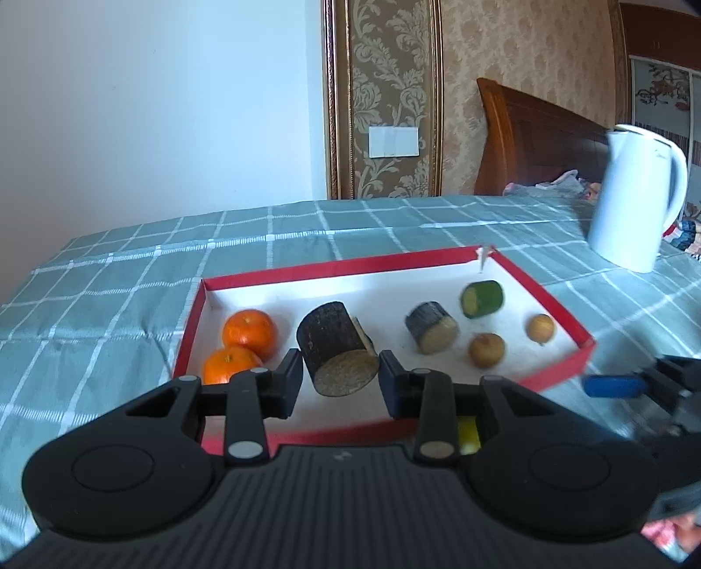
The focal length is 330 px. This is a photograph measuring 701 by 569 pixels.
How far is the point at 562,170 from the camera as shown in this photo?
1.225 m

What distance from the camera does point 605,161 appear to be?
1.522 m

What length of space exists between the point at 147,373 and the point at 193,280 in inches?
6.19

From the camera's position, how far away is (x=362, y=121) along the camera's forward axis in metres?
0.796

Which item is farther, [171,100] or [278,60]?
[278,60]

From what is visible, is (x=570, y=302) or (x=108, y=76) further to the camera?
(x=108, y=76)

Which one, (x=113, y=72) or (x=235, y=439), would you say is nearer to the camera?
(x=235, y=439)

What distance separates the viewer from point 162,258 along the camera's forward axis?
42.3 cm

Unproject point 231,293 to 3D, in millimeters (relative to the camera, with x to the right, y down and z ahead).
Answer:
(-109, 14, 310)

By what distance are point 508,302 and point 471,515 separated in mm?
310

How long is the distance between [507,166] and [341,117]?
0.623 metres

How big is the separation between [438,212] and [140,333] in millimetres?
514

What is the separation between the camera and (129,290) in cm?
34.7

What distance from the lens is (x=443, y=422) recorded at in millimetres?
72

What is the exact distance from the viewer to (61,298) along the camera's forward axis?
1.072ft

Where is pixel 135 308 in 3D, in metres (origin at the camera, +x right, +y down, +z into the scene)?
(-0.231, 0.034, 0.312)

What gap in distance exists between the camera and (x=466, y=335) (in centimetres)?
27.1
